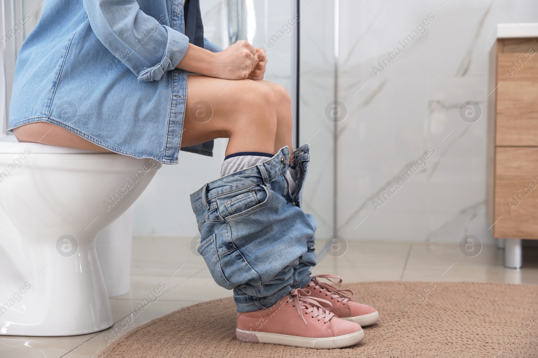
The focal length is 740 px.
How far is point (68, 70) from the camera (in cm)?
153.8
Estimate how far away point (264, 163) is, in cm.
151.4
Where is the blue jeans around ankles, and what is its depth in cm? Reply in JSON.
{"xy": [257, 232], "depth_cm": 150.8}
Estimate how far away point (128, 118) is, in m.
1.516
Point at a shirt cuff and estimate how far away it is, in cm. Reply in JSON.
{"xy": [169, 56], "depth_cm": 151.4}
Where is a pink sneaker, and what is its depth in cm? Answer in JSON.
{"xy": [298, 324], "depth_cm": 157.8}
